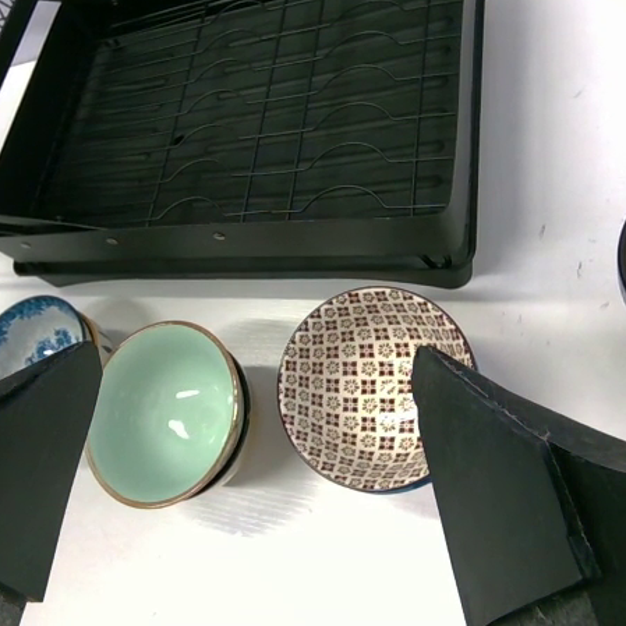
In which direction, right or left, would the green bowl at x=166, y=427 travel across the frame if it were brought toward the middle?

right

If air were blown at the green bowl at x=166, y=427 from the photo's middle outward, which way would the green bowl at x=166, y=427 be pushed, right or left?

left

